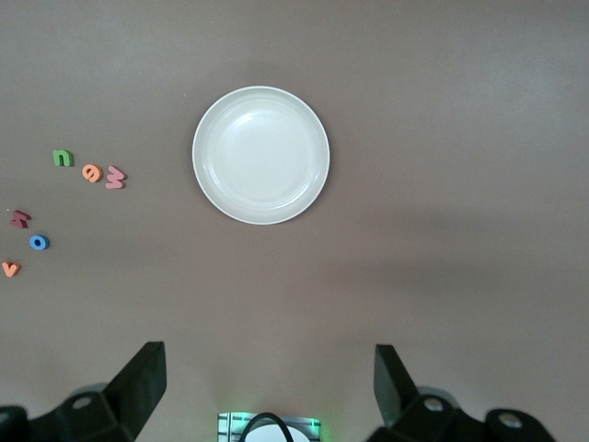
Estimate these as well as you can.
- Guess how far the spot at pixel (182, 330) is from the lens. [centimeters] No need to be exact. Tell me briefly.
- The spot at pixel (182, 330) sits 62 centimeters from the camera.
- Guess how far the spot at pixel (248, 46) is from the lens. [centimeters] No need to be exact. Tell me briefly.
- The spot at pixel (248, 46) sits 50 centimeters from the camera.
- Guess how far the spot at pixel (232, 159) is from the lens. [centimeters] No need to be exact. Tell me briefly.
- The spot at pixel (232, 159) sits 53 centimeters from the camera.
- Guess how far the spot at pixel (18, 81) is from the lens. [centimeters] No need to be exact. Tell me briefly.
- The spot at pixel (18, 81) sits 51 centimeters from the camera.
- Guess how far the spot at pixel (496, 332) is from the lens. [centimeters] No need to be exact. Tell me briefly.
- The spot at pixel (496, 332) sits 62 centimeters from the camera.
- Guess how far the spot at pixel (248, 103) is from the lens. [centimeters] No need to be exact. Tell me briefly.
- The spot at pixel (248, 103) sits 51 centimeters from the camera.
